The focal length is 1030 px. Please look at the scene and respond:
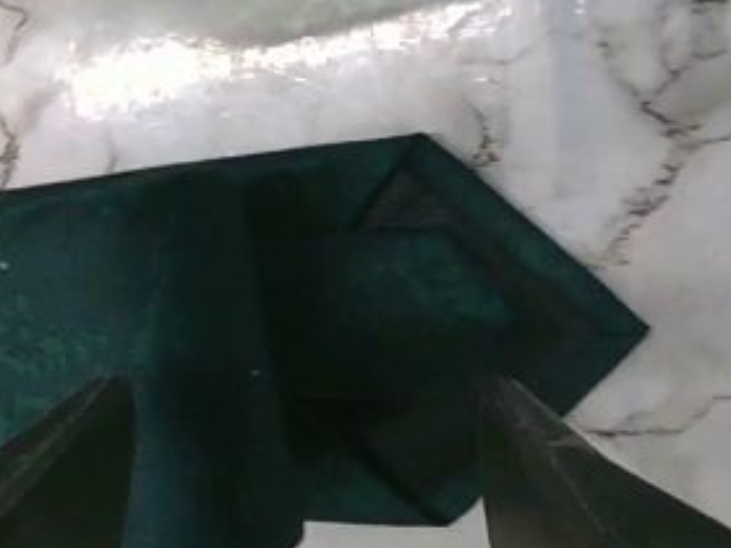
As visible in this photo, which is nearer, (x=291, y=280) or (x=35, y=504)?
(x=35, y=504)

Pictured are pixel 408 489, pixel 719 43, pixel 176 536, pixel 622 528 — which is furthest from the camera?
pixel 408 489

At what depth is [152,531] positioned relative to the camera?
0.534ft

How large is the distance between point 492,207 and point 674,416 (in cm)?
5.5

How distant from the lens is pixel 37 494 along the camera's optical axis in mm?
104

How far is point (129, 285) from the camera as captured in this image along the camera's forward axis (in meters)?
0.16

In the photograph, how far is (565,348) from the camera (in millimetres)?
199

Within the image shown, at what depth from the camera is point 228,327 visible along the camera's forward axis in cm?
16.6

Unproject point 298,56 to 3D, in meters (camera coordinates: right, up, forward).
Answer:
(-0.013, 0.043, 0.204)

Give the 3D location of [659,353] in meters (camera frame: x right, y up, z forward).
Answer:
(0.057, -0.016, 0.201)

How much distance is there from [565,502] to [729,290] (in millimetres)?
112

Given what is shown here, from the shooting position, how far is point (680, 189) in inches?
7.66

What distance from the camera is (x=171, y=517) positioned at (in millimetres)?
163

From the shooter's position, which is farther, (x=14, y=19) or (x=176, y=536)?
(x=14, y=19)

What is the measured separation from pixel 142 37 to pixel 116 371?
0.266 feet

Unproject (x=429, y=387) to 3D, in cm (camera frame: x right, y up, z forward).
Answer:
(1.3, -2.2, 20.2)

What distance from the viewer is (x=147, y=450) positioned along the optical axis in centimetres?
16.1

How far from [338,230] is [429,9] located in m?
0.05

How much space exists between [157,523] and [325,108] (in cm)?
8.8

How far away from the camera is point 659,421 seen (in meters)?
0.20

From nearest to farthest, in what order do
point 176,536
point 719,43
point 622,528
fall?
1. point 622,528
2. point 176,536
3. point 719,43

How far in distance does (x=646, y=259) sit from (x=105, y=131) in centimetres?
11.4
